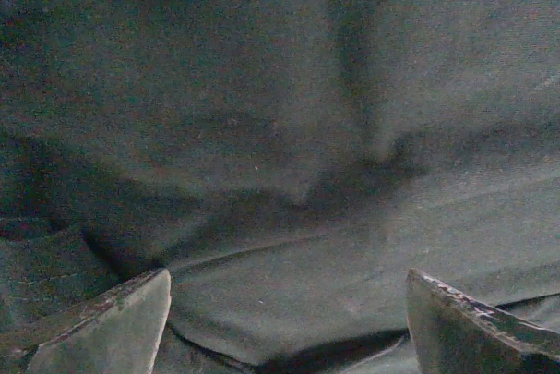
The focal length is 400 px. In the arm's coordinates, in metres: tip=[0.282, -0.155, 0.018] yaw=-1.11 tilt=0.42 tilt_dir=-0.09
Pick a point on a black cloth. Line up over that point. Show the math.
Black cloth: pixel (281, 148)
Spot straight below the gripper: (277, 261)
Gap right in the picture ~ 0.002 m
Gap up in the picture ~ 0.046 m
Picture right, in the arm's axes = (cos(yaw), sin(yaw)) = (cos(-1.11), sin(-1.11)) = (0.445, -0.896)
Picture up, in the arm's axes = (-sin(yaw), cos(yaw)) = (0.896, 0.445)
Move = gap right * picture right + gap up * picture up = 0.002 * (0.445, -0.896) + 0.046 * (0.896, 0.445) = (0.042, 0.019) m
Goal = tip + move = (0.282, -0.155) + (0.042, 0.019) = (0.324, -0.136) m
Distance to move = sqrt(0.042**2 + 0.019**2) = 0.046 m
Lined up before moving (within 0.02 m)? 0.046 >= 0.02, so no
